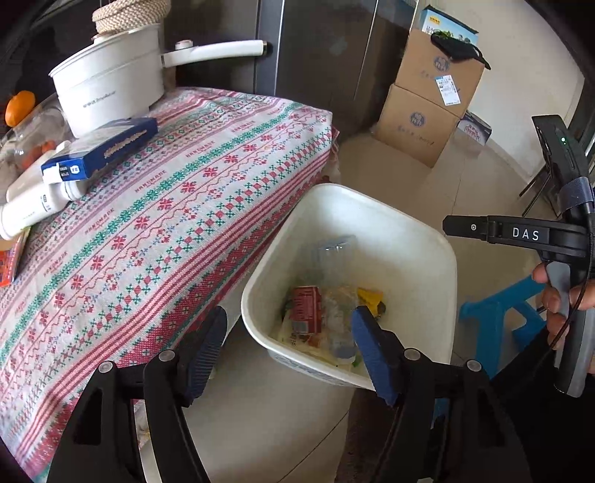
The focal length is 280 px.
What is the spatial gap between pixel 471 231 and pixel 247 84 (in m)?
0.558

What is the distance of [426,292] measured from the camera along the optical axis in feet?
0.965

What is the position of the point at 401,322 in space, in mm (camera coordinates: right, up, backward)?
(185, -119, -341)

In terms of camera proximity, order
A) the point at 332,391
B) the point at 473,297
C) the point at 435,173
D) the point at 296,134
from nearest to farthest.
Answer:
the point at 296,134
the point at 332,391
the point at 473,297
the point at 435,173

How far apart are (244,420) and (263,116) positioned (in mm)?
519

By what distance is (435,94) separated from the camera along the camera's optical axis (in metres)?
0.654

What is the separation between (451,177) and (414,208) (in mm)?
500

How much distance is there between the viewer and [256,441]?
0.318m

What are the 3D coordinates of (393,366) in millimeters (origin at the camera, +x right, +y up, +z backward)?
(32, -36, -61)

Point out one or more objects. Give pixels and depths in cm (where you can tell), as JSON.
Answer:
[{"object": "white pot", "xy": [108, 85]}, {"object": "patterned cloth", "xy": [156, 223], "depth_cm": 17.9}, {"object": "red can", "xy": [306, 309], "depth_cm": 39.1}, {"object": "white bin", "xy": [423, 237], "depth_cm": 28.8}, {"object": "blue box", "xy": [100, 152]}]

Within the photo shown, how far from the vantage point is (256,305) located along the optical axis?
219mm

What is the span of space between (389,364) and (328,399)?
16.14 inches

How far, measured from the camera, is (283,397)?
37.5 centimetres

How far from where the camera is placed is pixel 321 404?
1.224ft

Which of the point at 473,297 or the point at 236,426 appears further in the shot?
the point at 473,297

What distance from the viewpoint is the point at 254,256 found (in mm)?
219

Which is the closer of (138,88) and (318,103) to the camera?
(138,88)

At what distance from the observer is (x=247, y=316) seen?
0.191m
